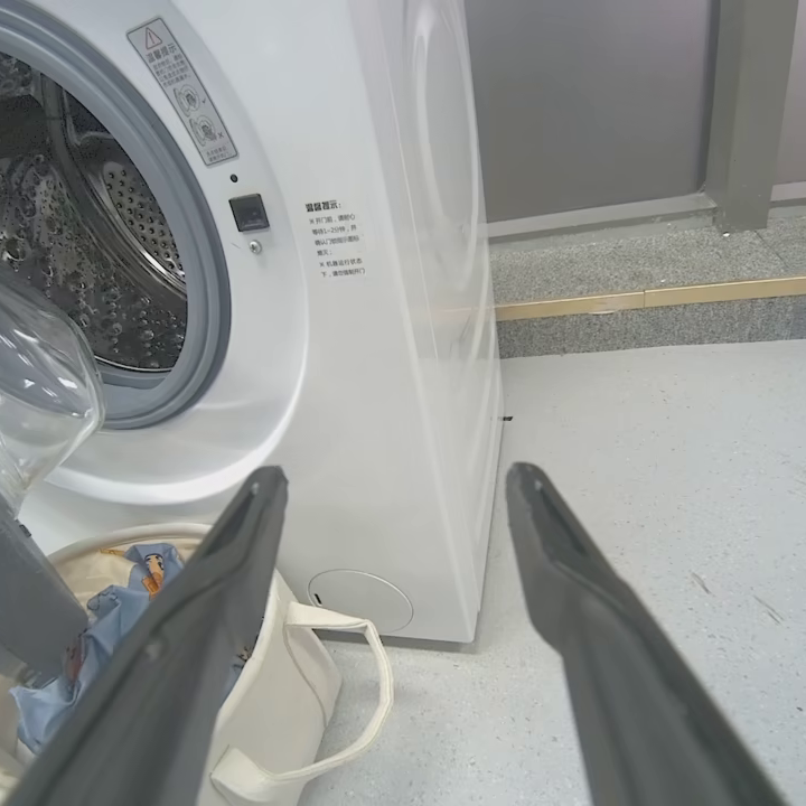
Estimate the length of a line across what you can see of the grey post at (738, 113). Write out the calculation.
Physical size ~ 12.5 cm
Opposite edges: (711, 112), (781, 117)
Size in the image = sqrt((781 - 711)**2 + (117 - 112)**2) = 70 px
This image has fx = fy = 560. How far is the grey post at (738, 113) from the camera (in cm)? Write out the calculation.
Depth = focal length * physical size / size in the image = 560 * 12.5 / 70 = 100.0 cm
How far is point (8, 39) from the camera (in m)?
0.346
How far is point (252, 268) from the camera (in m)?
0.410
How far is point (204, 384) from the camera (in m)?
0.490
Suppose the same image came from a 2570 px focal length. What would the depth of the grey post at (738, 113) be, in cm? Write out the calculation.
Depth = focal length * physical size / size in the image = 2570 * 12.5 / 70 = 458.9 cm
